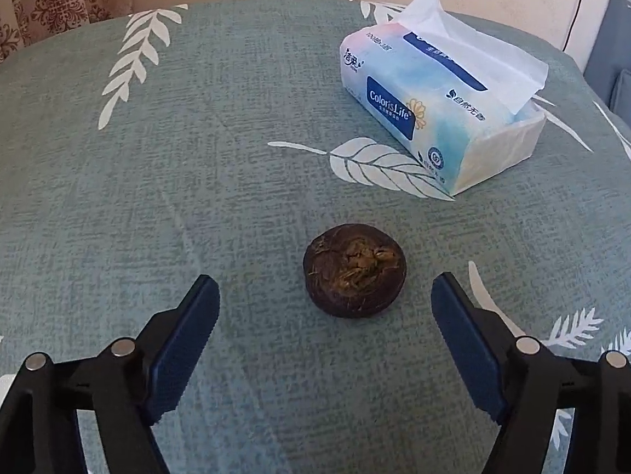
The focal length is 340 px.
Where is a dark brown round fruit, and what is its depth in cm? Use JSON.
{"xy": [353, 270], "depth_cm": 12.8}
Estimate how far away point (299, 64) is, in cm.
25.9
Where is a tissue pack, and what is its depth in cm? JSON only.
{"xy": [439, 116], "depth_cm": 16.8}
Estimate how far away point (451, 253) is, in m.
0.160
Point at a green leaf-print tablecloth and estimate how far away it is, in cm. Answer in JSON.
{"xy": [109, 210], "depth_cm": 15.8}
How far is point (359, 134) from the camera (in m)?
0.216
